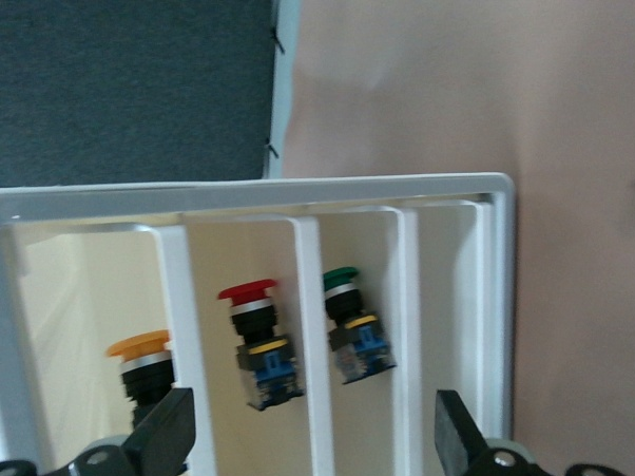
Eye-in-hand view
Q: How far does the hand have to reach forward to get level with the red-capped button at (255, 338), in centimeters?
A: Still 9.1 cm.
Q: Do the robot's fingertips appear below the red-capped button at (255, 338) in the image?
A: Yes.
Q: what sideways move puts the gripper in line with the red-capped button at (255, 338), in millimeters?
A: My estimate is 43 mm to the left.
